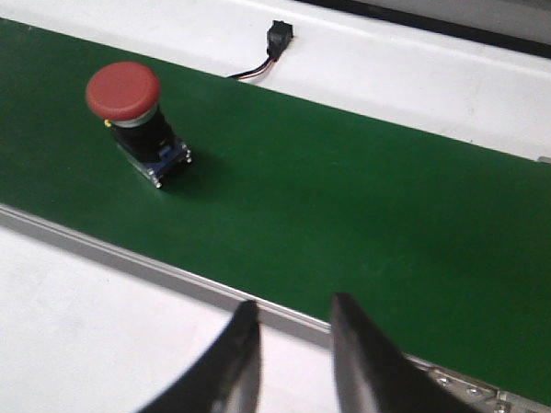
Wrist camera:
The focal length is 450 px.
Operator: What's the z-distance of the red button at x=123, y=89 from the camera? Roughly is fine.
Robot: It's roughly 0.23 metres from the lens.
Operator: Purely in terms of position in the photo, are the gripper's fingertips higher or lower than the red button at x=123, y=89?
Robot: The gripper's fingertips are lower in the photo.
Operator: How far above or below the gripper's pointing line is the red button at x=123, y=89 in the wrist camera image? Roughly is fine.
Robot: Moving 0.05 metres up aligns it.
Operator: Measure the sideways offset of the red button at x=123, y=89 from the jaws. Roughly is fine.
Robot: About 0.09 metres to the left, I think.
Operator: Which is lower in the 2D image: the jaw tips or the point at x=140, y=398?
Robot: The point at x=140, y=398 is lower in the 2D image.
